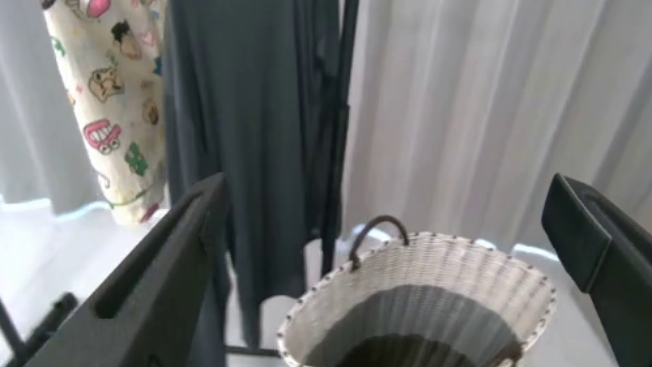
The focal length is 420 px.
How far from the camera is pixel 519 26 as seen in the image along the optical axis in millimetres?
1146

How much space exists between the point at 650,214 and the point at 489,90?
60.0cm

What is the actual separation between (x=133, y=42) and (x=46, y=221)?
3.736ft

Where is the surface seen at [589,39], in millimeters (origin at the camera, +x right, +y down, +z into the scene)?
(750, -409, 1148)

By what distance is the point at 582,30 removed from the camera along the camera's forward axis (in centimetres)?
114.0

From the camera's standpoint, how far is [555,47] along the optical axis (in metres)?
1.17

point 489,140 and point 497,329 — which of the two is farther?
point 489,140

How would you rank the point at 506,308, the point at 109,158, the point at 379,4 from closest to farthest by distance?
the point at 109,158, the point at 506,308, the point at 379,4

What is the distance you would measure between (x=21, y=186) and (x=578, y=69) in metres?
1.90

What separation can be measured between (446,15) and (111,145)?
3.054 ft

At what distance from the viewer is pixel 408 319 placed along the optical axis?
97.8 centimetres

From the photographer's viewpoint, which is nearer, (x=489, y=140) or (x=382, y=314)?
(x=382, y=314)

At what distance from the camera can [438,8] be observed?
45.42 inches

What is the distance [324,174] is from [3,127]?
1296 millimetres

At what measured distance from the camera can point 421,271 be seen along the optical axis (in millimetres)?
916

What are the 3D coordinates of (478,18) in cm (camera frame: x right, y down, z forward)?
(42.9, -46.0, 116.0)

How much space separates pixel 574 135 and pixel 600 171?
0.604 ft

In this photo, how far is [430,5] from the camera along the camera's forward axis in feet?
3.79

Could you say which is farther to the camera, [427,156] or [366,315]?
[427,156]

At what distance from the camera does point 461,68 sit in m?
1.23

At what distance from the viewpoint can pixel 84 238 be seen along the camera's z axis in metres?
1.42

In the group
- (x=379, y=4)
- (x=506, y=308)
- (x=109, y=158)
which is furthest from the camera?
(x=379, y=4)

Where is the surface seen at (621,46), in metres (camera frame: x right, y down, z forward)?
(0.848, -0.395, 1.151)
